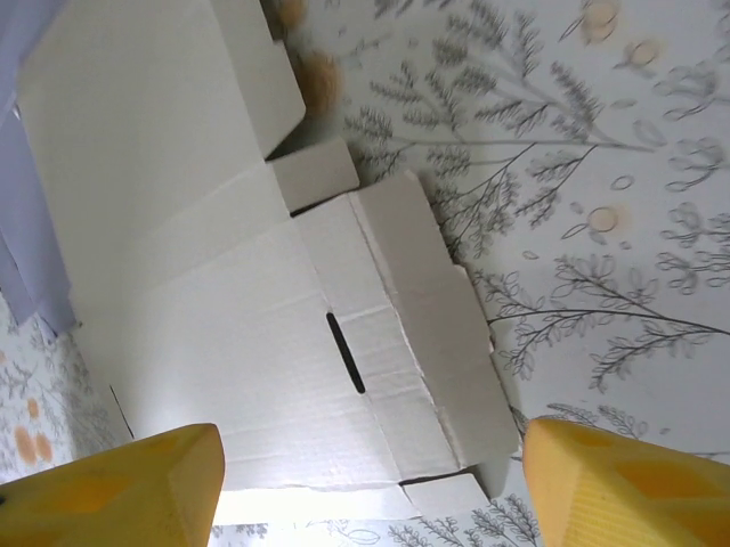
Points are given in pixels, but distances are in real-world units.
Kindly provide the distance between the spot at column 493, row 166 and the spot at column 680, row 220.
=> about 6.6 cm
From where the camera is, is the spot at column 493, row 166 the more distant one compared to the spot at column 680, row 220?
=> yes
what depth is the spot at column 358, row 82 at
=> about 19.7 cm
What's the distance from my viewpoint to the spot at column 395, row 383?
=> about 19.4 cm
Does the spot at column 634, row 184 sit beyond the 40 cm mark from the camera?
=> no
